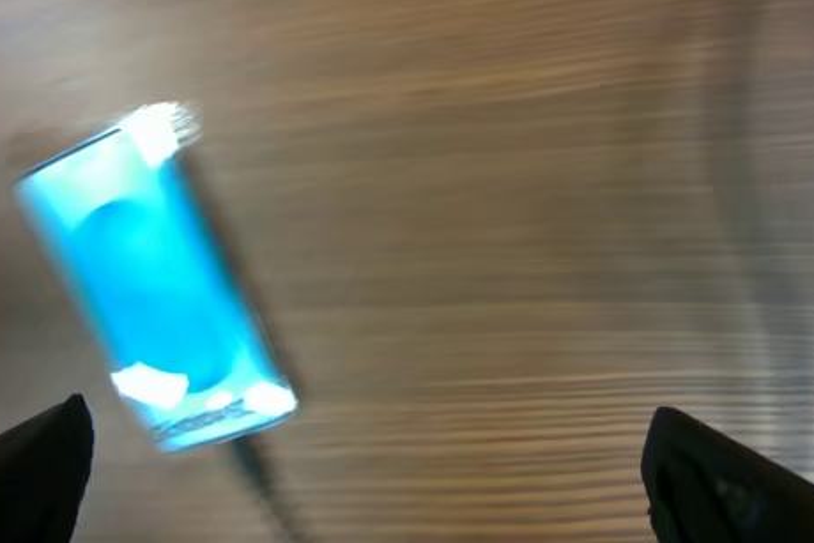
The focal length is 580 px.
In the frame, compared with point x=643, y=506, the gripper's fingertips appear higher.
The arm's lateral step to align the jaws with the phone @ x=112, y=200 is 10.9 cm left.
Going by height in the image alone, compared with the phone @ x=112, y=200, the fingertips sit lower.
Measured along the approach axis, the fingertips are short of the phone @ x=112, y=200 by 15.1 cm.
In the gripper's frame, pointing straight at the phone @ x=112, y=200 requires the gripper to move down.
